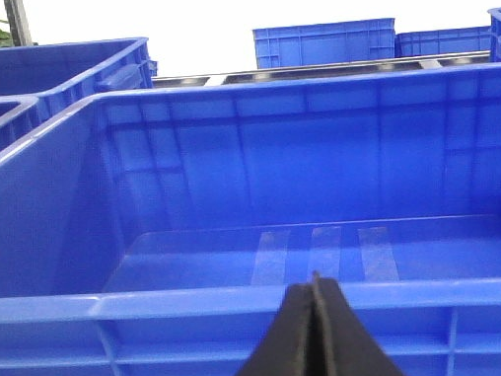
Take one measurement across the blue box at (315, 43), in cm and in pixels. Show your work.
True size ~ 42.6 cm
Opposite edges: (256, 49), (393, 37)
Size in the image = sqrt((393 - 256)**2 + (49 - 37)**2) = 138 px
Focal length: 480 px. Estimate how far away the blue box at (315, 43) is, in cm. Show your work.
Distance from the camera = focal length * true size / size in the image = 480 * 42.6 / 138 = 148.2 cm
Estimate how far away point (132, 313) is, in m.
0.19
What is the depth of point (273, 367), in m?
0.08
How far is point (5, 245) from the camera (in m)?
0.33
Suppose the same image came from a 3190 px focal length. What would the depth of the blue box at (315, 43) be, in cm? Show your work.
Distance from the camera = focal length * true size / size in the image = 3190 * 42.6 / 138 = 984.7 cm
